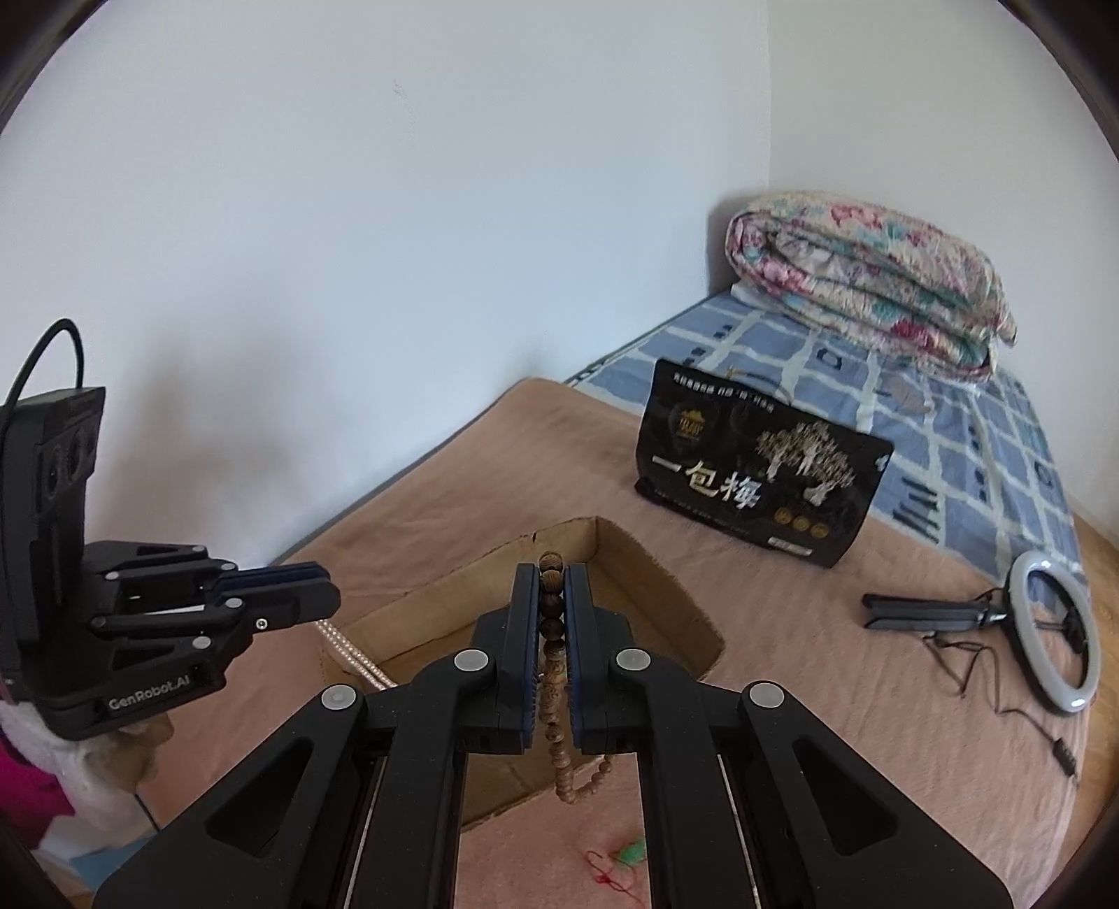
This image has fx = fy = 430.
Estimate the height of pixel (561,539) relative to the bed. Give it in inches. 1.7
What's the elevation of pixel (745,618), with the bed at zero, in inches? 0.0
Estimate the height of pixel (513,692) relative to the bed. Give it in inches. 9.7
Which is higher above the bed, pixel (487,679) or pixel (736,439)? pixel (487,679)
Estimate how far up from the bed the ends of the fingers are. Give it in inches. 8.5
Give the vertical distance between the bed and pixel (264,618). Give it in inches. 7.8
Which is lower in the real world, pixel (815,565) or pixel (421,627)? pixel (815,565)
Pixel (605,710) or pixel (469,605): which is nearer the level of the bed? pixel (469,605)
